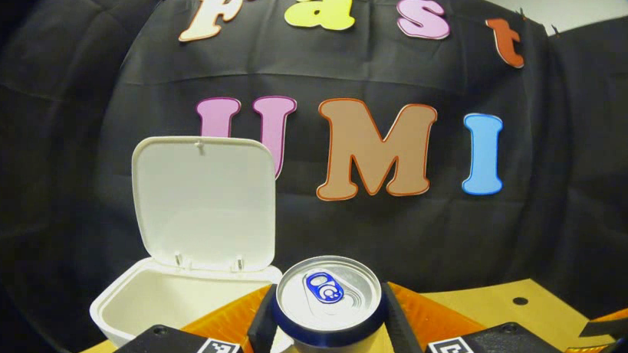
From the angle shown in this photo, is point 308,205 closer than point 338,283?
No

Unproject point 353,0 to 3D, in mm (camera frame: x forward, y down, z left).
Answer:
(599, -667, -115)

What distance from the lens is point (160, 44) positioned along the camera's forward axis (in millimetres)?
636

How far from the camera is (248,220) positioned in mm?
287

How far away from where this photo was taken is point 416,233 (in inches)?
24.87

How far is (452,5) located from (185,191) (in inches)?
38.25

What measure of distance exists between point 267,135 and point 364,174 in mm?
285

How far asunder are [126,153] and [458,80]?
1.11 meters

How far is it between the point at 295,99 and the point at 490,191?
2.122 ft

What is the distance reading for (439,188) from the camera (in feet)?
2.01

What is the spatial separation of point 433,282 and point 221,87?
95.1cm

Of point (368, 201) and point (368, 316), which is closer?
point (368, 316)

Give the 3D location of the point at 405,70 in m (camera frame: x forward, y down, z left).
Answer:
(0.593, -0.342, -0.254)

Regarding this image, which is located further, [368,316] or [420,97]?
[420,97]

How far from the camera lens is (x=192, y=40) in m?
0.63

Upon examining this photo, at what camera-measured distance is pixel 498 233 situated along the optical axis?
23.49 inches

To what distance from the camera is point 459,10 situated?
531 millimetres

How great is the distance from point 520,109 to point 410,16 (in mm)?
494

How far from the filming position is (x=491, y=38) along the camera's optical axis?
20.61 inches

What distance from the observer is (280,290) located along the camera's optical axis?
0.398 feet

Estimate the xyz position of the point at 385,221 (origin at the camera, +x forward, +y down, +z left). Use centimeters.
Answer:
(64.0, 14.4, -19.6)
